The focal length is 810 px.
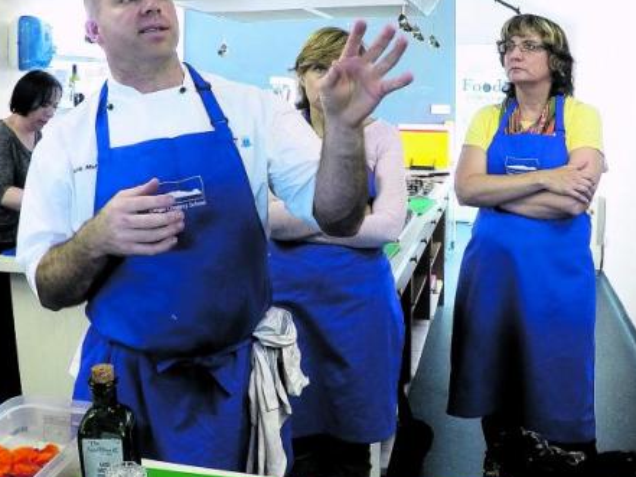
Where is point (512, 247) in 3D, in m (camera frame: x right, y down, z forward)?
(0.61, 0.03, 2.60)

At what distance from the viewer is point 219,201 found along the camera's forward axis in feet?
5.36

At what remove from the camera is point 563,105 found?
8.70 ft

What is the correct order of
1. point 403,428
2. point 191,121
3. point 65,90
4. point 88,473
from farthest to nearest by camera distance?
1. point 65,90
2. point 403,428
3. point 191,121
4. point 88,473

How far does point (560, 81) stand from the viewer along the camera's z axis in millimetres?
2685

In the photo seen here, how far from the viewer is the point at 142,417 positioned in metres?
1.62

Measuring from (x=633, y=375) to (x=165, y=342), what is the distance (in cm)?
376

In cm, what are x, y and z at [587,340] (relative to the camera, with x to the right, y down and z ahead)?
(87, 33, 266)

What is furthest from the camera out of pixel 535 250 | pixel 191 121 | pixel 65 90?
pixel 65 90

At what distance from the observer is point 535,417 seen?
8.82ft

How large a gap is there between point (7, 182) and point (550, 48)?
2.18 meters

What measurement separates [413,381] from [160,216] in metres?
3.31

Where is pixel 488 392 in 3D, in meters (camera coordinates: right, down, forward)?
(0.57, 0.52, 2.73)

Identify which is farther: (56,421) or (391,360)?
(391,360)

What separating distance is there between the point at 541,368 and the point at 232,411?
1342 mm

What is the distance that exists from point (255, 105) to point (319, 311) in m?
0.99

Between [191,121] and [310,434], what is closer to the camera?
[191,121]

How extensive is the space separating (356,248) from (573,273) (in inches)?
27.0

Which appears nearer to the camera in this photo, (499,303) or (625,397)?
(499,303)

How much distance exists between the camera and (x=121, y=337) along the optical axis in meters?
1.60

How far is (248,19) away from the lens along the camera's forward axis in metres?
4.19

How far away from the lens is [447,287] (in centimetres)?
703

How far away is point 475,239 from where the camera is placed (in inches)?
105
